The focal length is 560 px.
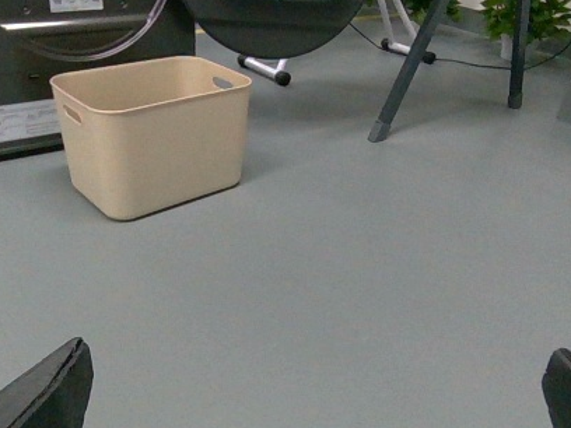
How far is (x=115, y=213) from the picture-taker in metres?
1.11

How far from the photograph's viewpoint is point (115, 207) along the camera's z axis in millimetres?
1108

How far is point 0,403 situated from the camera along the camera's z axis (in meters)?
0.08

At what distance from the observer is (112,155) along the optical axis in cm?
106.1

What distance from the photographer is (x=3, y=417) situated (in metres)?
0.07

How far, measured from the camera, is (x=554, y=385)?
0.330ft

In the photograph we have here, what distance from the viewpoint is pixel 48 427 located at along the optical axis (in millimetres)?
80
